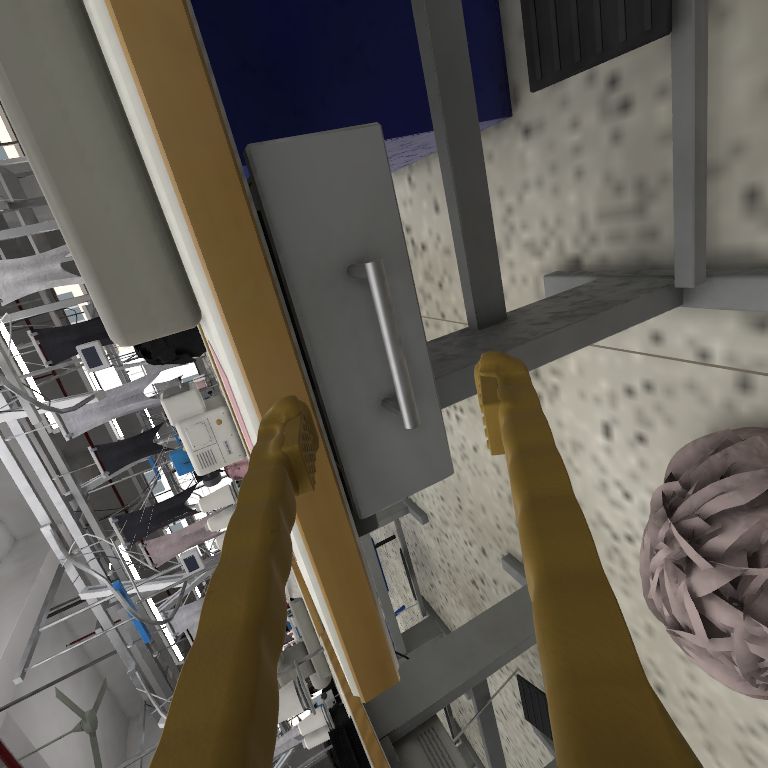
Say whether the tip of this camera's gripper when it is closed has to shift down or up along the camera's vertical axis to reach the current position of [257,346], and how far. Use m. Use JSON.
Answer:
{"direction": "up", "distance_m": 0.029}

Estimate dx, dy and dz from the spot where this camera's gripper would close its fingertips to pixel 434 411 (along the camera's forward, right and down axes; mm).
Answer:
(141, 32, 11)

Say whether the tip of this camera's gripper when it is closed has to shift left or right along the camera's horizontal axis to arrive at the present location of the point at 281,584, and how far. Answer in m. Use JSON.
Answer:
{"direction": "left", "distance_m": 0.027}

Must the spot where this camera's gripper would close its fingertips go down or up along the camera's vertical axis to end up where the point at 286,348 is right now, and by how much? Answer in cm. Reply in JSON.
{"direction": "up", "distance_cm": 2.8}

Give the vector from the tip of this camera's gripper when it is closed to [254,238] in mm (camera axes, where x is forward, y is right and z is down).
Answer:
(59, -71, -84)

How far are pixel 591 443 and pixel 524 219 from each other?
563mm

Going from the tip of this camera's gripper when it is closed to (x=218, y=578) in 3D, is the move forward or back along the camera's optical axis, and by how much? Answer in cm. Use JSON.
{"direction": "back", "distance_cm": 8.4}

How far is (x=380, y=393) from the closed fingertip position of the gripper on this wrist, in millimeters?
120

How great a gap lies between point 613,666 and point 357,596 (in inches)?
11.09

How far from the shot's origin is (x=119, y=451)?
3.24m

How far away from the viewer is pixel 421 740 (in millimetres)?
1223

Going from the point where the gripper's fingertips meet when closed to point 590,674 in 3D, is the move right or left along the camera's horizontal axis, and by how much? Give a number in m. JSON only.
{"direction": "right", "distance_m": 0.022}

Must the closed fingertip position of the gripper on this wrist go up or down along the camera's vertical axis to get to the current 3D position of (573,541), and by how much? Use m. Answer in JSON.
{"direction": "down", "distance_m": 0.019}

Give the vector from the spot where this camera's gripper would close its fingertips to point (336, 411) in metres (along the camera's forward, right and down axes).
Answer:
(0.110, -0.034, 0.009)

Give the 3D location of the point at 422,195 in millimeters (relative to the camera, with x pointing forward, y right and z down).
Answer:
(1379, 119, -584)

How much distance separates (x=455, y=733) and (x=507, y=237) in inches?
149.39

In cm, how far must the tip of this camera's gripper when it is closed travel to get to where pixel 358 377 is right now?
11.3

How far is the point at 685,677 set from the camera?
108.7cm

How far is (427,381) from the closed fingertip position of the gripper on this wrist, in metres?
0.14

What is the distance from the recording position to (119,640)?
3209mm
